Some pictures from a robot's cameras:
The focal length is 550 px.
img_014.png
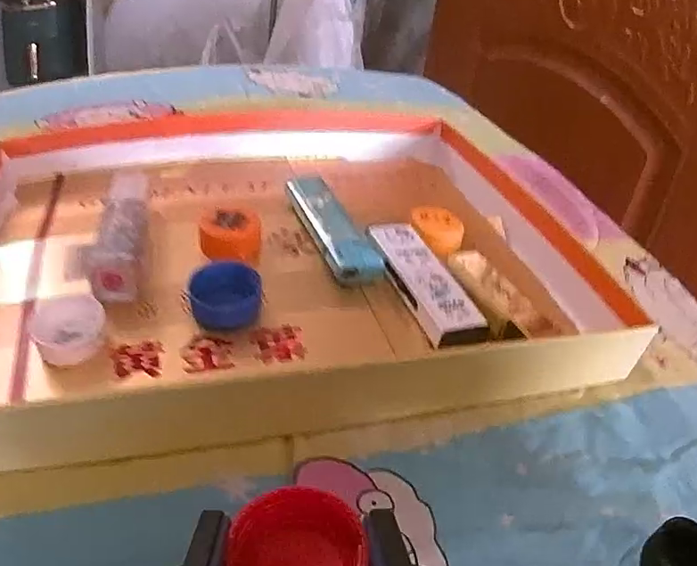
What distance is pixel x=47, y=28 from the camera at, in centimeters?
135.7 cm

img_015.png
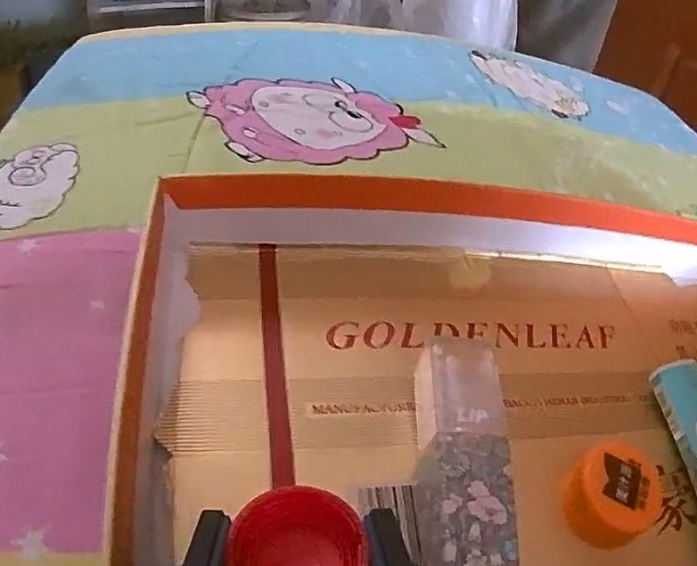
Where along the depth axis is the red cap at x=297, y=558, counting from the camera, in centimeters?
11.2 cm

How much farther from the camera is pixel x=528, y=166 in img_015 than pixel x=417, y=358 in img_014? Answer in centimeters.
11.4 cm

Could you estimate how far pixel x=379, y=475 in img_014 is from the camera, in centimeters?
17.1 cm

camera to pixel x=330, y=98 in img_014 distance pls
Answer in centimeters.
50.9 cm

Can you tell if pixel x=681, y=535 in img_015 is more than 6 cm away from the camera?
yes

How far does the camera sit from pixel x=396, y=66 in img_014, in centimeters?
159.5 cm

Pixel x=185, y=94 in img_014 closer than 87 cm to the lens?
yes

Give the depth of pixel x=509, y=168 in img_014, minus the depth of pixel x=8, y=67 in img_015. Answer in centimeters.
-90.7 cm

